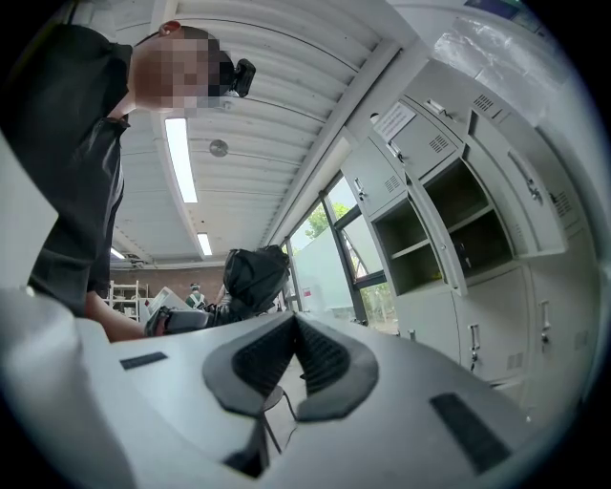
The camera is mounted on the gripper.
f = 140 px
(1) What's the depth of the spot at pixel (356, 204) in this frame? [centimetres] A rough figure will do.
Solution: 176
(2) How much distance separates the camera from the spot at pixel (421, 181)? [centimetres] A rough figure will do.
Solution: 51
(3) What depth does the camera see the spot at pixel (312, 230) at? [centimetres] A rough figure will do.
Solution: 292
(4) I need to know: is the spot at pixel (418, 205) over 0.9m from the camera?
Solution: Nope
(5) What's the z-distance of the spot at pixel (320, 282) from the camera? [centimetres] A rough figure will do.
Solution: 264
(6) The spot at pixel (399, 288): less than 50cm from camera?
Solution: Nope
